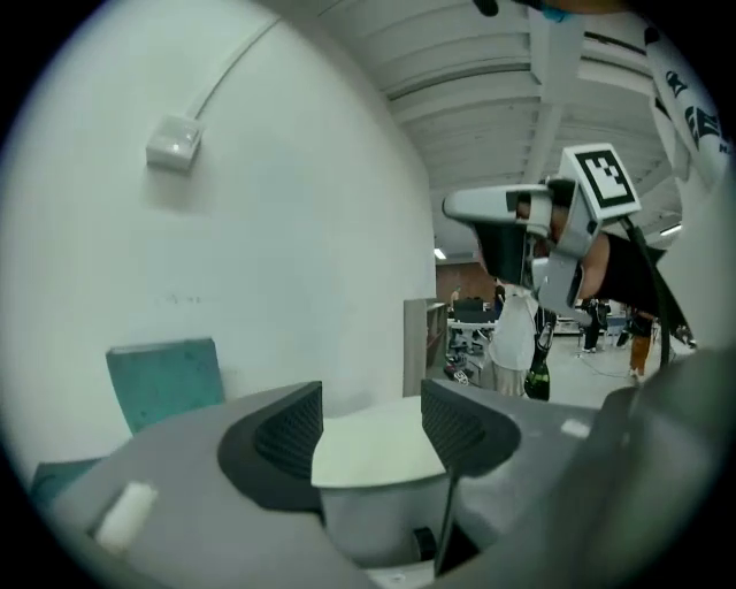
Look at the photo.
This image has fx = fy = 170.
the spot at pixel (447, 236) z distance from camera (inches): 157.5
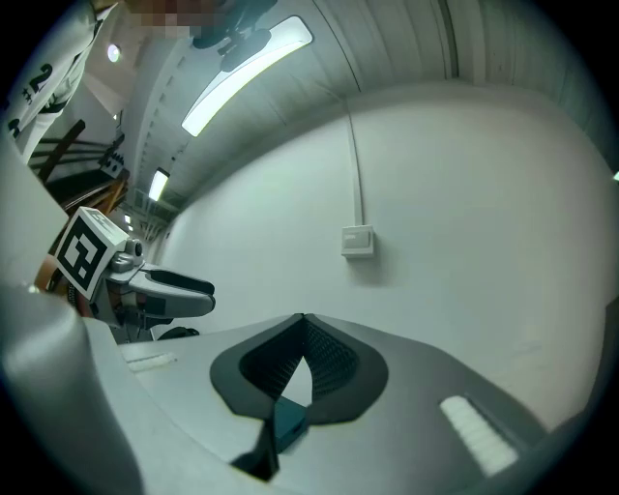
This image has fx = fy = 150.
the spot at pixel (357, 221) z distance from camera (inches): 17.0
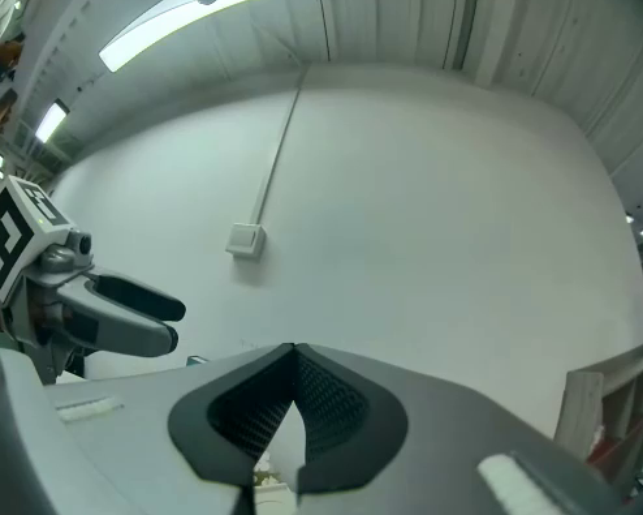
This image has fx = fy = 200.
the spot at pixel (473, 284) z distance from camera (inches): 17.3
